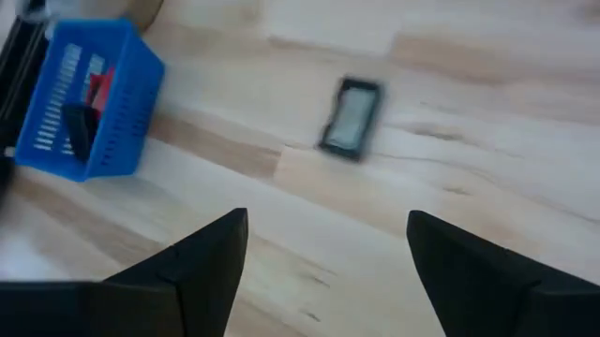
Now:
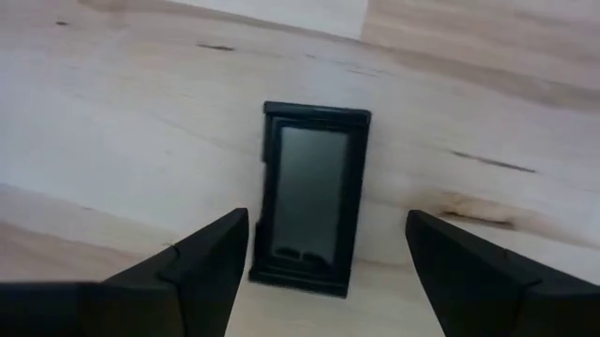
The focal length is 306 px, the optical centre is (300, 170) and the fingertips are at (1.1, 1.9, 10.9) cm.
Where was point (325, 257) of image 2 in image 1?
[349, 143]
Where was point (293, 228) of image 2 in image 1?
[342, 129]
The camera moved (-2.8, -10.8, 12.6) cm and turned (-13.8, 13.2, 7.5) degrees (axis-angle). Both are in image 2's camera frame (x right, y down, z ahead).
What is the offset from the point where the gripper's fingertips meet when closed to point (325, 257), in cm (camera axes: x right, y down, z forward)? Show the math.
In image 1: (349, 143)
Lens distortion: small
With the camera's turn undone = (349, 143) rotated by (13.8, -13.2, -7.5) degrees = (269, 64)
Disparity in y = 64 − 257 = -193 px
Pixels from centre = 64 − 170 = -106 px
Depth = (focal length × move down − pixels from centre × move ahead) / disparity = (306 × (-10.8) − (-106) × 12.6) / (-193) = (-3304.8 − (-1335.6)) / (-193) = -1969.2 / (-193) = 10.2 cm
Right of the camera = (x − centre x) × depth / focal length = (325 − 300) × 10.2 / 306 = 0.8 cm
Down from the camera = (y − centre y) × depth / focal length = (257 − 170) × 10.2 / 306 = 2.9 cm
From the fingertips = (right, down, depth) − fingertips = (0.8, 2.9, 10.2) − (1.1, 1.9, 10.9) = (-0.3, 1.0, -0.7) cm
Between the fingers? yes
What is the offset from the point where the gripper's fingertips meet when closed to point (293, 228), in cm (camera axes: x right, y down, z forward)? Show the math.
In image 1: (342, 129)
Lens distortion: small
With the camera's turn undone = (342, 129) rotated by (13.8, -13.2, -7.5) degrees = (260, 49)
Disparity in y = 49 − 228 = -179 px
Pixels from centre = 49 − 170 = -121 px
Depth = (focal length × move down − pixels from centre × move ahead) / disparity = (306 × (-10.8) − (-121) × 12.6) / (-179) = (-3304.8 − (-1524.6)) / (-179) = -1780.2 / (-179) = 9.9 cm
Right of the camera = (x − centre x) × depth / focal length = (293 − 300) × 9.9 / 306 = -0.2 cm
Down from the camera = (y − centre y) × depth / focal length = (228 − 170) × 9.9 / 306 = 1.9 cm
From the fingertips = (right, down, depth) − fingertips = (-0.2, 1.9, 9.9) − (1.1, 1.9, 10.9) = (-1.3, 0.0, -1.0) cm
Between the fingers? yes
